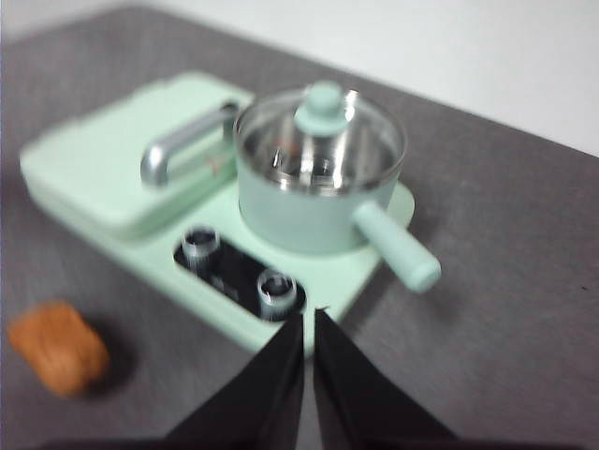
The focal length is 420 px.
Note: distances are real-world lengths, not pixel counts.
Q1. How distant is the spot at (x=261, y=415) from the spot at (x=362, y=366)?
A1. 2.5 centimeters

Q2. In terms of depth, which comes first from the camera: the spot at (x=270, y=190) or the spot at (x=138, y=293)?
A2. The spot at (x=270, y=190)

Q3. Need the farther of the spot at (x=581, y=405) and the spot at (x=85, y=125) from the camera.
A3. The spot at (x=85, y=125)

